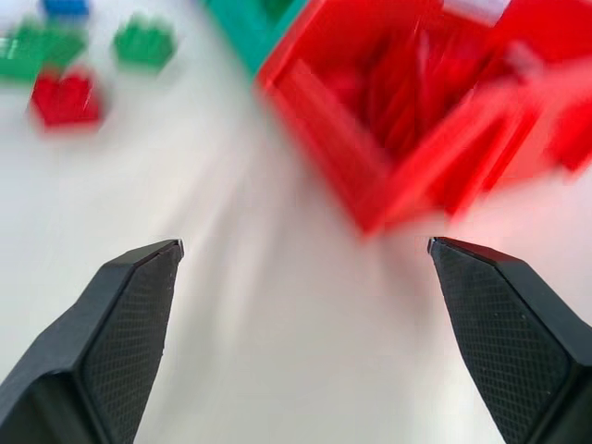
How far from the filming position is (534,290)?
6.8 cm

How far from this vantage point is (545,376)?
6.0cm

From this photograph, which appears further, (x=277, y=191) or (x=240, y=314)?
(x=277, y=191)

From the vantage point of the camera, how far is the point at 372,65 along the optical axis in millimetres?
220

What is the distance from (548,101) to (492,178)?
37 mm

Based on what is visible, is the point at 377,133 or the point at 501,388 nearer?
the point at 501,388

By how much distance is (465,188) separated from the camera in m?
0.16

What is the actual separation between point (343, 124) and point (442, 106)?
5.1 cm

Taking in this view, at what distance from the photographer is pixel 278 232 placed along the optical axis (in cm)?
17.5

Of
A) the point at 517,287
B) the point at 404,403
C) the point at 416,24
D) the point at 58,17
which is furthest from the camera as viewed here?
the point at 58,17

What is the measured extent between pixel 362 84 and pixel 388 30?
0.04 metres

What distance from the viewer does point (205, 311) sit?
0.486 feet

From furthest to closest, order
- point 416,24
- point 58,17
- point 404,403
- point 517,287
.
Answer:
point 58,17
point 416,24
point 404,403
point 517,287

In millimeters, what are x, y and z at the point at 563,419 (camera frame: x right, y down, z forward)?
(44, 32, 58)

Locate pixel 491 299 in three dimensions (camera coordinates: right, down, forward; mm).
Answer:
(41, 16, 74)

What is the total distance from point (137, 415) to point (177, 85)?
226 millimetres

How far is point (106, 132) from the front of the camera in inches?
8.43

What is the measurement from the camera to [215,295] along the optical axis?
0.15 metres

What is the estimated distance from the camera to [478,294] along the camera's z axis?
79mm

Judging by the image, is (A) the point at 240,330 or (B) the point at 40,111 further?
(B) the point at 40,111

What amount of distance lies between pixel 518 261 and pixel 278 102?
15.1 centimetres

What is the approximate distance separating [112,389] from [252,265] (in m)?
0.10

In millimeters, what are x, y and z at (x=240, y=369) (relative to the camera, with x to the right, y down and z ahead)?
(-18, 54, 133)
